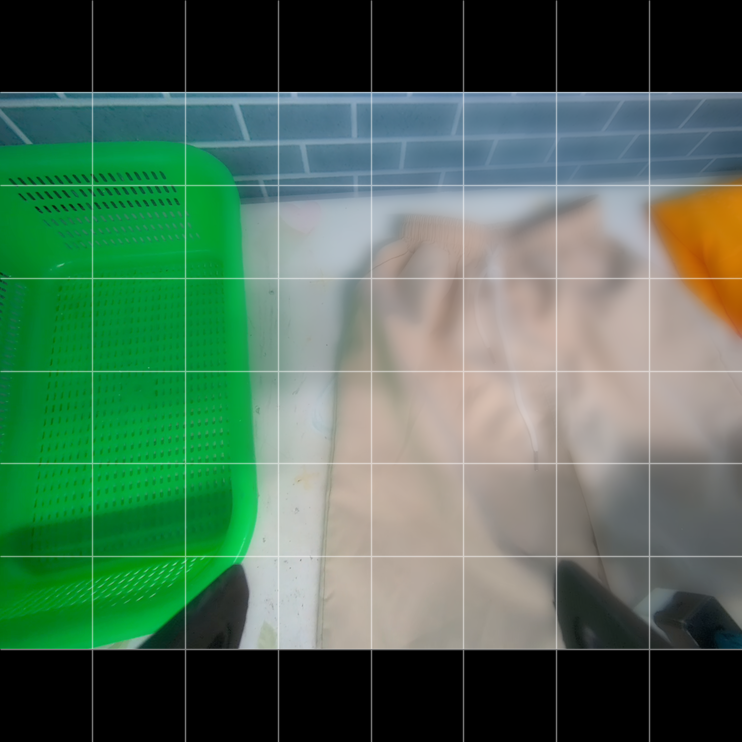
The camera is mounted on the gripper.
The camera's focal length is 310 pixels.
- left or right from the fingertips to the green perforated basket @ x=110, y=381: left
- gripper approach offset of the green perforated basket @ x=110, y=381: 9.0 inches
